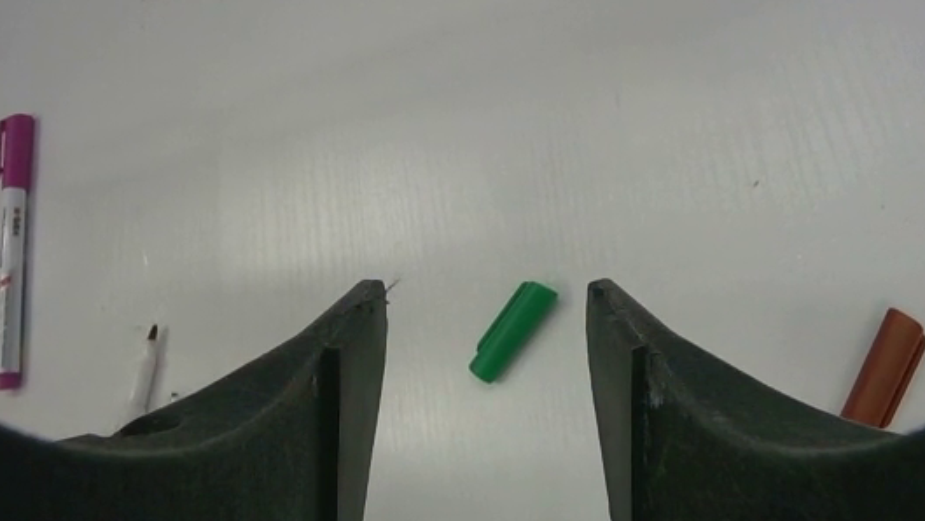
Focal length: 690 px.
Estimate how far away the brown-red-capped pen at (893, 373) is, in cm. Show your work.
Physical size ~ 1.5 cm
Endpoints: (864, 360), (909, 381)
Apparent size = sqrt((909 - 864)**2 + (381 - 360)**2) = 50 px
Depth = focal length * physical size / apparent size = 690 * 1.5 / 50 = 20.7 cm
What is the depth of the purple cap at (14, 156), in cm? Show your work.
Physical size ~ 3.9 cm
Endpoints: (12, 187), (17, 113)
Apparent size = sqrt((17 - 12)**2 + (187 - 113)**2) = 74 px
Depth = focal length * physical size / apparent size = 690 * 3.9 / 74 = 36.4 cm
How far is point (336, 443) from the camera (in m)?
0.100
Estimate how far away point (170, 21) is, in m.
0.347
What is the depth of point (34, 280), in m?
0.335
